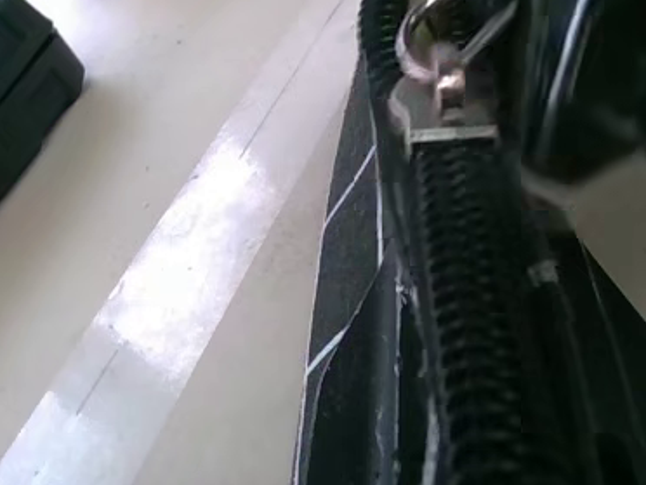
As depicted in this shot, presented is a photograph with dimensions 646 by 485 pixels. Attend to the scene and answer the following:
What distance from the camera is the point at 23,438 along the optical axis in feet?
0.67

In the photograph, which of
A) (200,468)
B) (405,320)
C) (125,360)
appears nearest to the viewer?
(405,320)

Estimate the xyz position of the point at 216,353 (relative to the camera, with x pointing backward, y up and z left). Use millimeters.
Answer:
(-187, -29, 27)

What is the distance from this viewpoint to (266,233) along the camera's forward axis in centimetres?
20.7

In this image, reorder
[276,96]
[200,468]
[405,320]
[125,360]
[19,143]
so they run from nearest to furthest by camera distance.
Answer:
1. [405,320]
2. [200,468]
3. [125,360]
4. [276,96]
5. [19,143]

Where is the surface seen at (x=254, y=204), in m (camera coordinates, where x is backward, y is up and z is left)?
(-0.219, 0.012, 0.021)

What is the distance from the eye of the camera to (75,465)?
0.613ft

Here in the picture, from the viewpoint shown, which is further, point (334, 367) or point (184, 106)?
point (184, 106)

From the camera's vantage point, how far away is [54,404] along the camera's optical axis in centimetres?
20.6

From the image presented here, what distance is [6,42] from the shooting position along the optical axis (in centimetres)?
31.2

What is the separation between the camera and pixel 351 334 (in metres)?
0.07

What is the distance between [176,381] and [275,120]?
99mm

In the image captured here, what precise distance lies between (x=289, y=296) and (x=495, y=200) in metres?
0.13

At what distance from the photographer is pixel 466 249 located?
0.06m

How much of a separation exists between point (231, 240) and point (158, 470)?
2.74 inches

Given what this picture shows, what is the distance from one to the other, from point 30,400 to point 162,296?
0.05 m

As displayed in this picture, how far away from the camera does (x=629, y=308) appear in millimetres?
68

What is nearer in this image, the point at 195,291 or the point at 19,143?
the point at 195,291

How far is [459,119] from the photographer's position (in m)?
0.07

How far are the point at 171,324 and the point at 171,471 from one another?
0.05 metres

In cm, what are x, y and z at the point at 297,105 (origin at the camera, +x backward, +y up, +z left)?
(-24.3, 4.8, 0.9)

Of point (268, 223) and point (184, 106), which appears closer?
point (268, 223)

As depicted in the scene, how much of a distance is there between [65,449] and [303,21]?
18.0 centimetres
